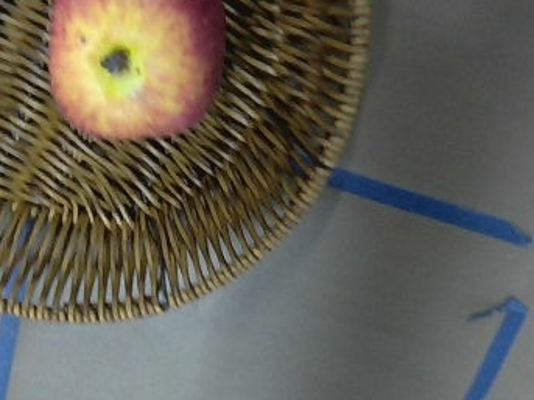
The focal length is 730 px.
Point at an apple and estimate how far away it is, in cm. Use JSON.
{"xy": [139, 30], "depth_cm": 24.9}
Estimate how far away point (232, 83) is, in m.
0.317
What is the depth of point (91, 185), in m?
0.341
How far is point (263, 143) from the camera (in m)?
0.319
